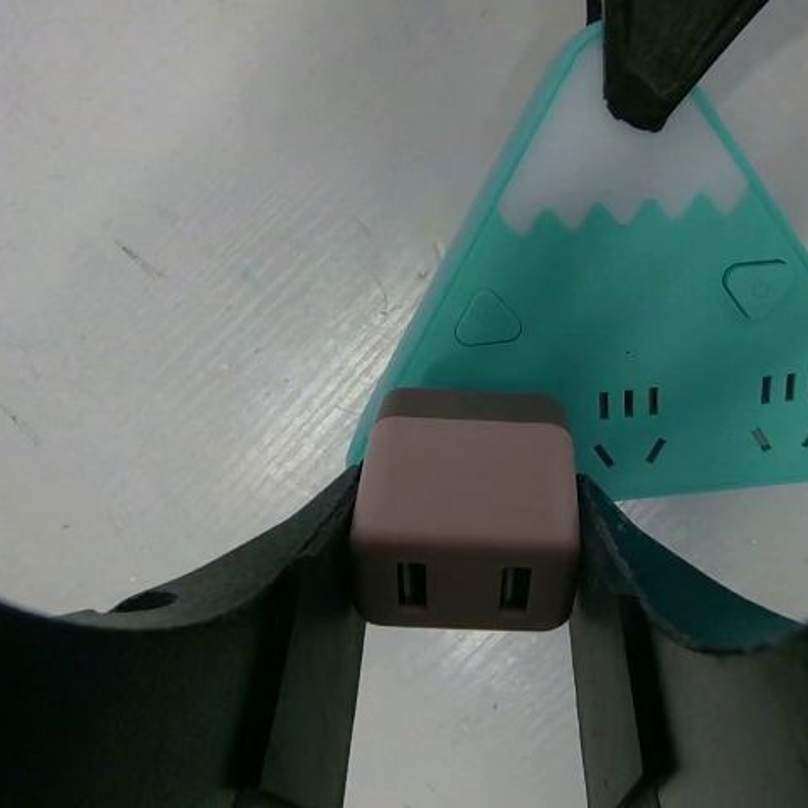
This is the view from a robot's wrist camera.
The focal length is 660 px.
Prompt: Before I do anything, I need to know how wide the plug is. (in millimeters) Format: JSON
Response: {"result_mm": 38}

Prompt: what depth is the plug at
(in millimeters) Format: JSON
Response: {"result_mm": 109}

